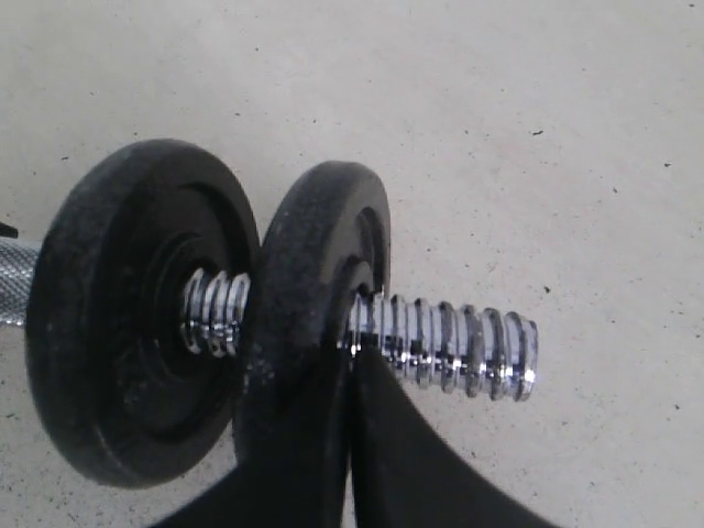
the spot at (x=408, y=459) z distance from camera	7.5 cm
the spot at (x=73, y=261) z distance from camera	9.8 cm
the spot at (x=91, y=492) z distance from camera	17.3 cm
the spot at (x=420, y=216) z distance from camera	21.6 cm
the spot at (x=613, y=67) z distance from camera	24.7 cm
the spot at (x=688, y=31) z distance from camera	25.3 cm
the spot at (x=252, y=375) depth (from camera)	9.5 cm
